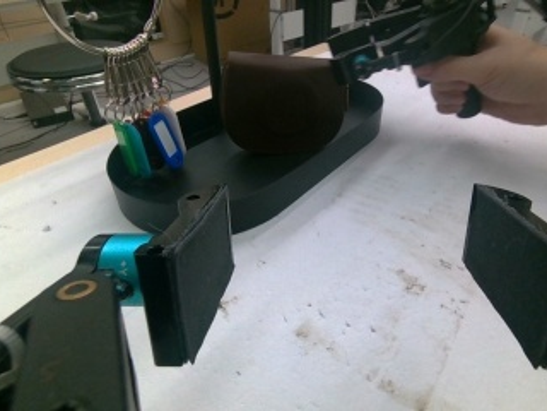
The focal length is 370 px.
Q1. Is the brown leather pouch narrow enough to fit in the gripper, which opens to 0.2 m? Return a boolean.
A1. true

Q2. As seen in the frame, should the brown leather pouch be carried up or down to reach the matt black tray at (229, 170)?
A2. down

